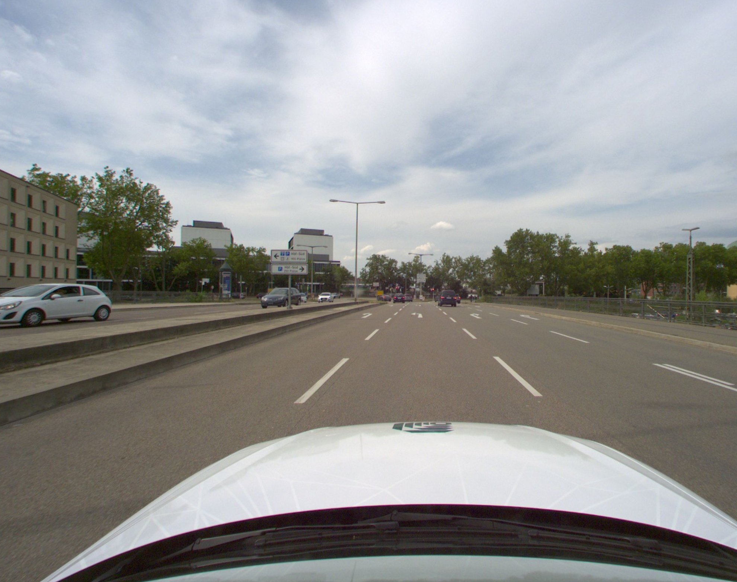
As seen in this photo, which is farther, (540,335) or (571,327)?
(571,327)

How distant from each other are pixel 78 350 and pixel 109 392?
1.96 m

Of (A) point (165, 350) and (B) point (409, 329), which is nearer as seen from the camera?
(A) point (165, 350)

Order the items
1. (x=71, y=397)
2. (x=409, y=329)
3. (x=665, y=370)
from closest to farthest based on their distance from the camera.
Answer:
1. (x=71, y=397)
2. (x=665, y=370)
3. (x=409, y=329)

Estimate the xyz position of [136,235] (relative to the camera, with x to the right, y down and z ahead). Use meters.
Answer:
(-37.04, -8.92, 64.54)

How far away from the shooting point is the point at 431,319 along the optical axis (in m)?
17.8

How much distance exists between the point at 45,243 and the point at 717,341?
67.3 meters

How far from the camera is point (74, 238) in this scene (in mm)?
59883

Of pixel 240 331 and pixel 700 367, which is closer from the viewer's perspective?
pixel 700 367

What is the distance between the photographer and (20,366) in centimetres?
636

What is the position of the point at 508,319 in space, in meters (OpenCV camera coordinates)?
(7.42, 1.49, 18.13)

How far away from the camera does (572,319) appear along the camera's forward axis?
18162 millimetres

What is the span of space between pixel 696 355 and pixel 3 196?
60.2 m

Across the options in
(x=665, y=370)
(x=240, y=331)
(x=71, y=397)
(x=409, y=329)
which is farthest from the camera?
(x=409, y=329)

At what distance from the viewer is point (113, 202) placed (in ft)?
209

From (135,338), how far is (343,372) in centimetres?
500

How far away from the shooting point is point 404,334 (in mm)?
11917

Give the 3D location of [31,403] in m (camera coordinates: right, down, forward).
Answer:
(-4.09, 1.37, 5.11)

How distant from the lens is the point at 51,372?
6.22 metres

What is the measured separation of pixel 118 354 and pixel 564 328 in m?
14.1

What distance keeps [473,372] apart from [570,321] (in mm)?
14142

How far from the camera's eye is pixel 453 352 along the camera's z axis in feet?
27.5

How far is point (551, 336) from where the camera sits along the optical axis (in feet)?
37.6
